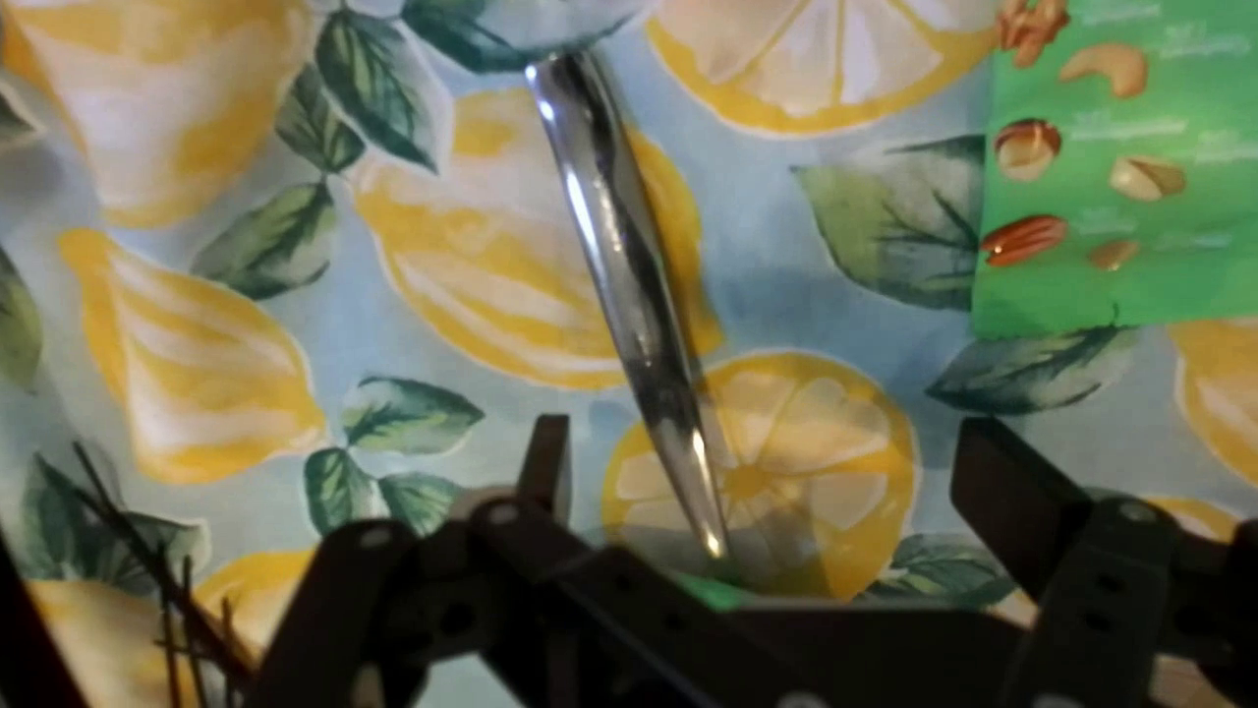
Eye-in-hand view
1. To back away from the green sachet near [1120, 178], should the gripper move toward the right or left side of the image?
left
2. If a reach ended at the green sachet near [1120, 178] instead of the shiny handle, which way must the arm go to fix it, right or left?
left
